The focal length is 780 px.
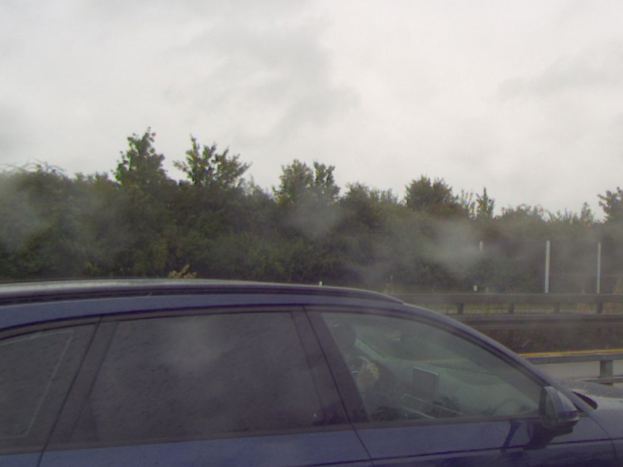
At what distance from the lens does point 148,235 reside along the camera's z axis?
3908 centimetres

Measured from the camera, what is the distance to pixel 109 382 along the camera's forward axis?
228 centimetres

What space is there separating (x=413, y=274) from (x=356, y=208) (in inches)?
201

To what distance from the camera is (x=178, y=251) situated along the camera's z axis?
38.9 m

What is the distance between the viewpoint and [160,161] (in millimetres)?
40331

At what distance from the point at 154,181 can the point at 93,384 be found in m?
38.9

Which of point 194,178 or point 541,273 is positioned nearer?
point 194,178

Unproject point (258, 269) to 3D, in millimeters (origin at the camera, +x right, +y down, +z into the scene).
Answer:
(-2688, 1804, 40493)

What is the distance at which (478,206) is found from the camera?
53843 millimetres

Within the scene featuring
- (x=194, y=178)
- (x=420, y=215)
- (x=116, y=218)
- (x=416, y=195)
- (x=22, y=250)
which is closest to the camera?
(x=22, y=250)

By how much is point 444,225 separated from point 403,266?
19.1ft

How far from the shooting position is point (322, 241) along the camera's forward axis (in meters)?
43.0

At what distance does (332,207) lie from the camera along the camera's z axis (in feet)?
146

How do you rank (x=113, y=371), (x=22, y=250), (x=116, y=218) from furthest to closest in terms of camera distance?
(x=116, y=218) → (x=22, y=250) → (x=113, y=371)

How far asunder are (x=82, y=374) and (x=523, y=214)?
175 feet

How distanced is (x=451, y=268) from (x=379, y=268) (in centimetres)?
481

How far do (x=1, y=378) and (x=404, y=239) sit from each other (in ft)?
145

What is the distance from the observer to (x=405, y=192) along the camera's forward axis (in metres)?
56.3

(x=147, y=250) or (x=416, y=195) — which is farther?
(x=416, y=195)

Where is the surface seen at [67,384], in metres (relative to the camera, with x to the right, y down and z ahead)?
(-0.70, 0.42, 2.29)

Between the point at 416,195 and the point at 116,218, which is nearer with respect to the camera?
the point at 116,218

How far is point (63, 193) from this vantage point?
125 ft

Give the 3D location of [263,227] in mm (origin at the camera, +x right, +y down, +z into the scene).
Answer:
(-2512, -309, 42645)
